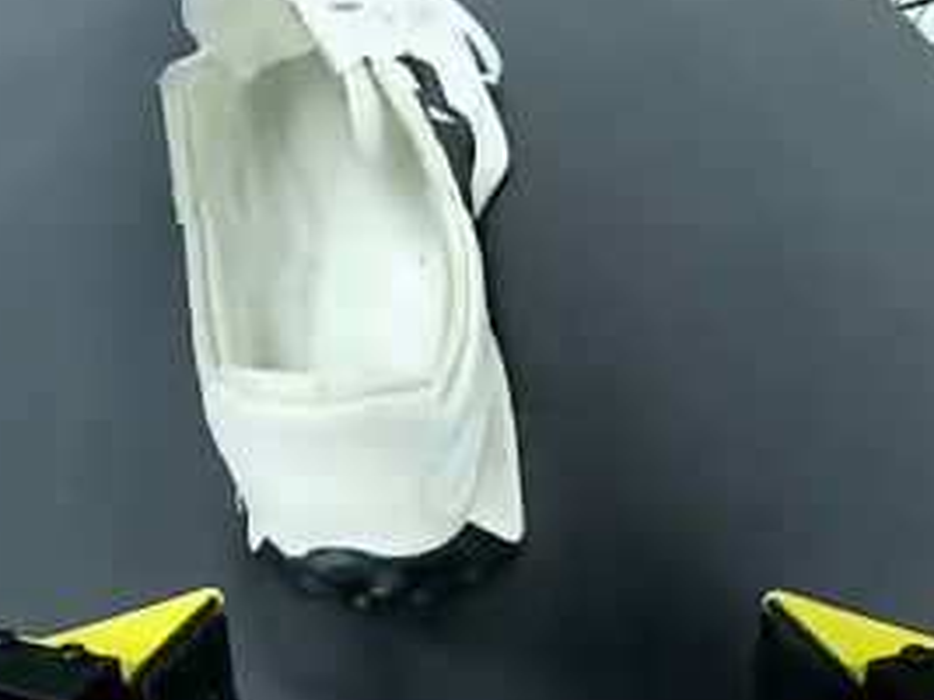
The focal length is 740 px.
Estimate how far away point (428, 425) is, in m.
0.163
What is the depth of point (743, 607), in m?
0.225
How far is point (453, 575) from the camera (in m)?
0.228
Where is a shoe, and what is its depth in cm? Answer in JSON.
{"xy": [334, 292], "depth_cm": 19.1}
